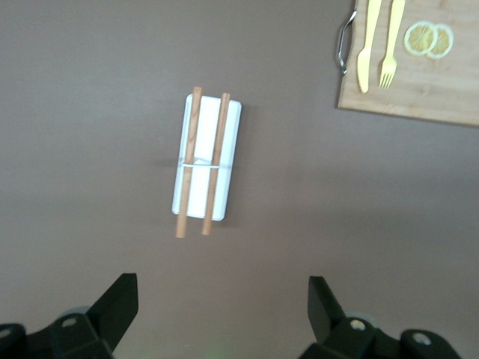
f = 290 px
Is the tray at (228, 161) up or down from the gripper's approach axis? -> up
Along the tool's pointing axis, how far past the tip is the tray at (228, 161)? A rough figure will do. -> roughly 16 in
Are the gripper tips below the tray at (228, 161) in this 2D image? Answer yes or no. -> yes
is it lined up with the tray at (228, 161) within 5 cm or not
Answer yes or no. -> no
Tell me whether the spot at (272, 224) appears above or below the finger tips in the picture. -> above
